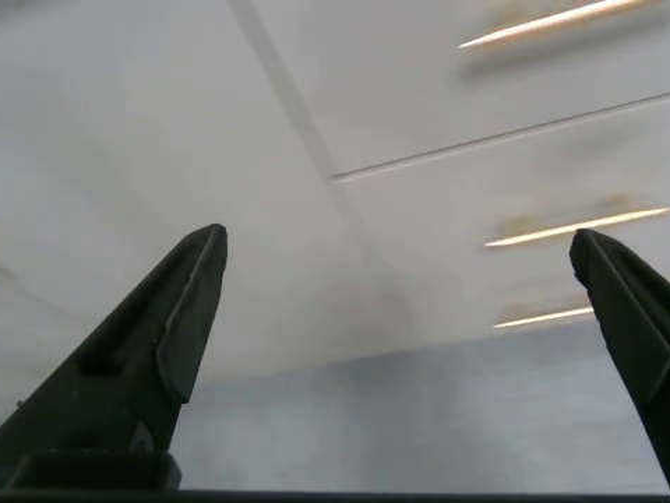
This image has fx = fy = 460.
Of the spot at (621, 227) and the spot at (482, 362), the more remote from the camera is the spot at (482, 362).
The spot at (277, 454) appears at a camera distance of 83 cm.
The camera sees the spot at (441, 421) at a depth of 74 cm.
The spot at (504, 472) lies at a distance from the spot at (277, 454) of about 39 cm.
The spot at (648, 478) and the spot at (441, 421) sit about 30 cm from each other.
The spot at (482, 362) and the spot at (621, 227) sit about 40 cm from each other.
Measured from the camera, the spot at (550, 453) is 67 cm away.
